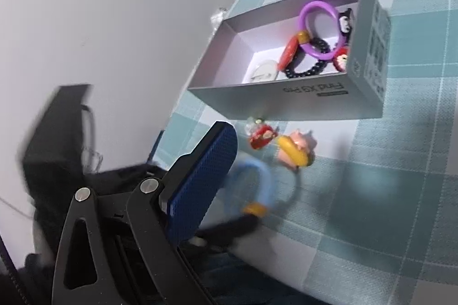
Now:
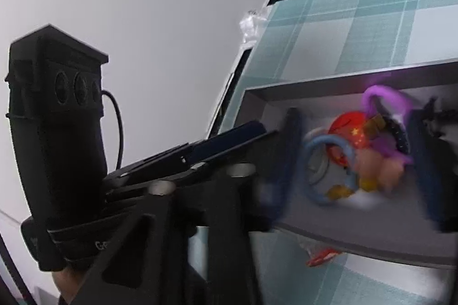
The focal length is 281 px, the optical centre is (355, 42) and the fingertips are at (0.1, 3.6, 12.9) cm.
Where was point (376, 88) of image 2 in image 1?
[309, 3]
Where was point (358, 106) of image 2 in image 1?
[298, 29]
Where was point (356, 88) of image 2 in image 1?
[297, 10]
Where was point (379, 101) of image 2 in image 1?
[311, 19]
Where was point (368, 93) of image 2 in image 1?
[304, 10]
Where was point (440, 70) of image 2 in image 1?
out of view
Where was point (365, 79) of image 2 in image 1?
out of view
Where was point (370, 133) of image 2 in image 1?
[301, 40]
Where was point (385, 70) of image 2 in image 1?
out of view
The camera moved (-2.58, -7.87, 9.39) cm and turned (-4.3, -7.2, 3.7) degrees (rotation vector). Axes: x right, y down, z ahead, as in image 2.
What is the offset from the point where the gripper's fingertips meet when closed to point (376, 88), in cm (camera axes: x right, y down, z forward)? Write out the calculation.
In image 1: (309, 3)
Lens distortion: small
Without the rotation = (309, 3) rotated by (4.3, 7.2, -3.7) degrees = (341, -16)
Disparity in y = -16 - 88 = -104 px
Pixels from centre = -16 - 42 = -58 px
Depth = (focal length * move down - pixels from centre * move ahead) / disparity = (281 * (-7.87) - (-58) * 9.39) / (-104) = (-2211.47 - (-544.62)) / (-104) = -1666.85 / (-104) = 16.0 cm
Right of the camera = (x - centre x) * depth / focal length = (376 - 355) * 16.0 / 281 = 1.2 cm
Down from the camera = (y - centre y) * depth / focal length = (88 - 42) * 16.0 / 281 = 2.6 cm
Offset = (right, down, depth) - fingertips = (1.2, 2.6, 16.0) - (0.1, 3.6, 12.9) = (1.1, -1.0, 3.1) cm
Is that point where the fingertips would close? no
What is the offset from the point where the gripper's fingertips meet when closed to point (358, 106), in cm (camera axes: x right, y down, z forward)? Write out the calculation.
In image 1: (298, 29)
Lens distortion: small
Without the rotation = (298, 29) rotated by (4.3, 7.2, -3.7) degrees = (332, 11)
Disparity in y = 11 - 106 = -95 px
Pixels from centre = 11 - 42 = -31 px
Depth = (focal length * move down - pixels from centre * move ahead) / disparity = (281 * (-7.87) - (-31) * 9.39) / (-95) = (-2211.47 - (-291.09)) / (-95) = -1920.38 / (-95) = 20.2 cm
Right of the camera = (x - centre x) * depth / focal length = (358 - 355) * 20.2 / 281 = 0.2 cm
Down from the camera = (y - centre y) * depth / focal length = (106 - 42) * 20.2 / 281 = 4.6 cm
Offset = (right, down, depth) - fingertips = (0.2, 4.6, 20.2) - (0.1, 3.6, 12.9) = (0.1, 1.0, 7.3) cm
Is that point where the fingertips would close? no
